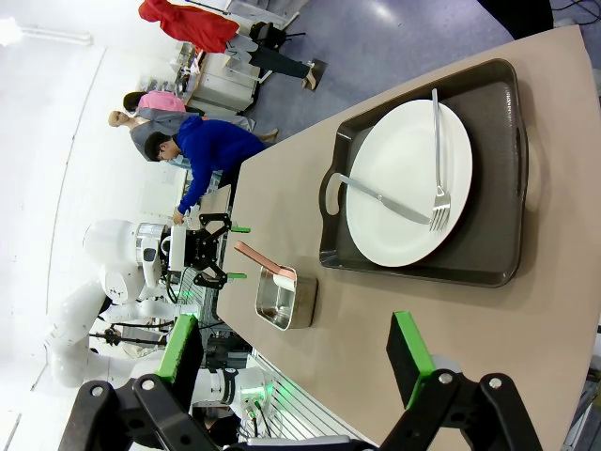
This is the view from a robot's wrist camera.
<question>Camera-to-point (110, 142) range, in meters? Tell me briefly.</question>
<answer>4.20 m, roughly.</answer>
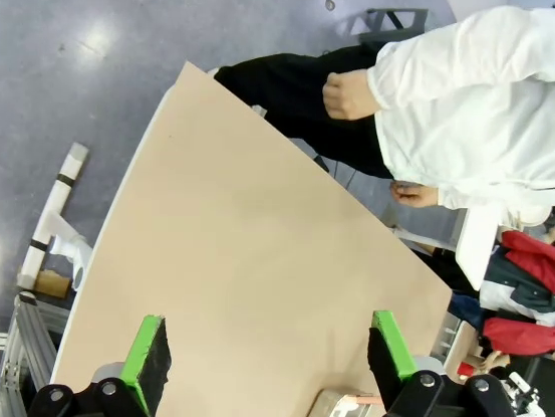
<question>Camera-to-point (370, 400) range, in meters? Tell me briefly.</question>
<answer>0.72 m, roughly.</answer>
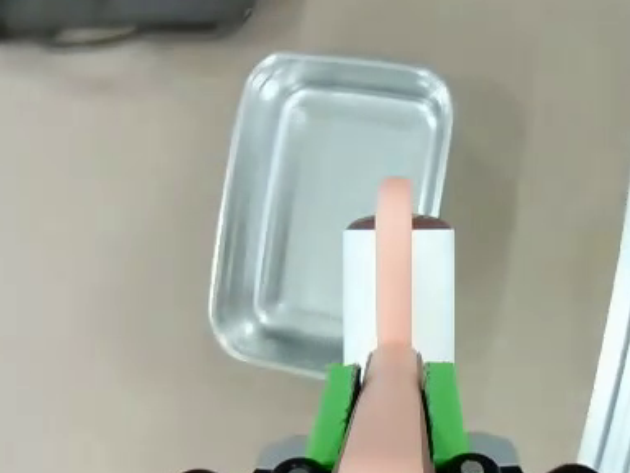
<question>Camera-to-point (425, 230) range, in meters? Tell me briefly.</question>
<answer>0.22 m, roughly.</answer>
